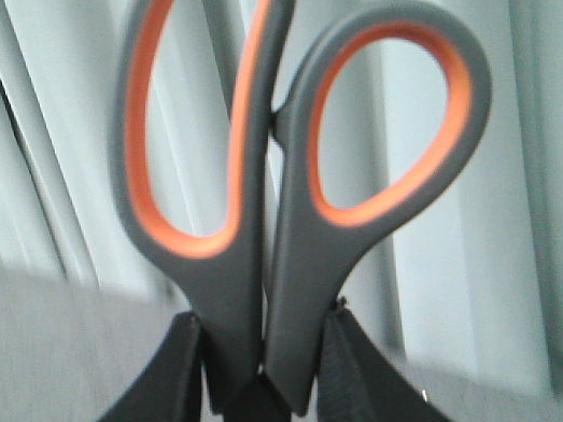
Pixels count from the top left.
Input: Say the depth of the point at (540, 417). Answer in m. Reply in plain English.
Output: 0.441 m or so.
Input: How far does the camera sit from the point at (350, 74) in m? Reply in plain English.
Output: About 0.475 m from the camera.
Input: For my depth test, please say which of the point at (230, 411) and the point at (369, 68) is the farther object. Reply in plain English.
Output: The point at (369, 68), by depth.
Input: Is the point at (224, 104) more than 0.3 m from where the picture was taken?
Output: Yes.
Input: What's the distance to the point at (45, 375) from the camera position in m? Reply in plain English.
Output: About 0.564 m from the camera.
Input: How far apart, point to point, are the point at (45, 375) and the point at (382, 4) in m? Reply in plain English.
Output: Looks like 0.571 m.
